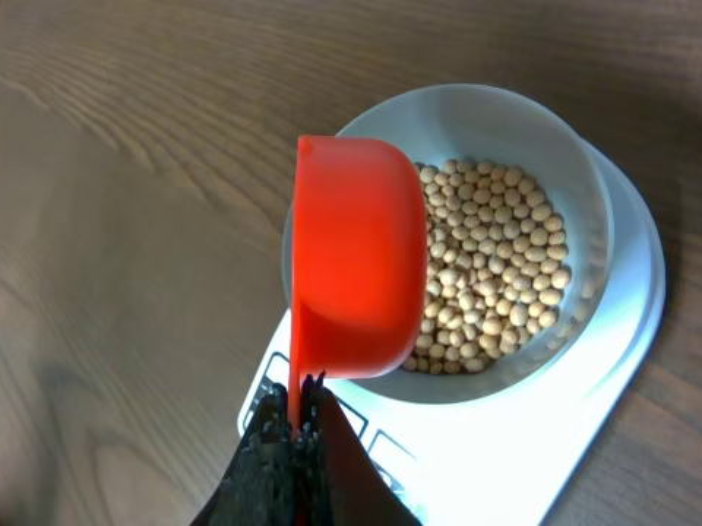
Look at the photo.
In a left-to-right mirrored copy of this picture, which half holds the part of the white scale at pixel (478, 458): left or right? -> left
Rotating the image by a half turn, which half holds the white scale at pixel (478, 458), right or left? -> left
